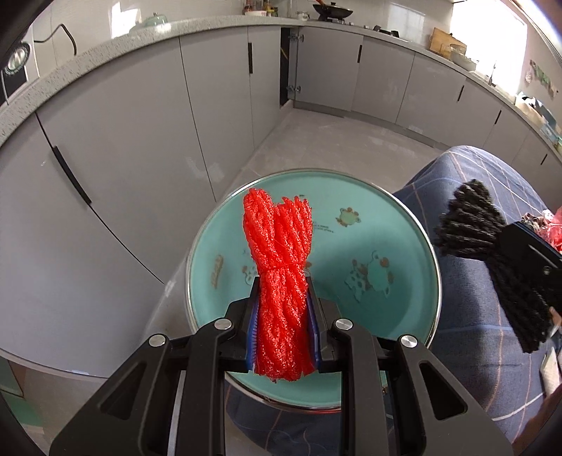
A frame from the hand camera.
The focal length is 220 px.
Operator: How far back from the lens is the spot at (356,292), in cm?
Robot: 29.8 cm.
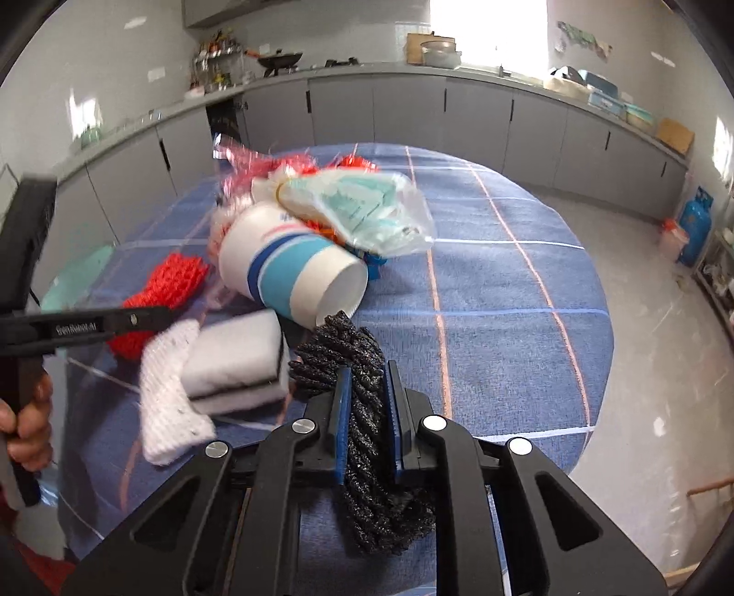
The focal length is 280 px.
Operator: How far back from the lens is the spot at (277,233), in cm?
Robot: 16.7 cm.
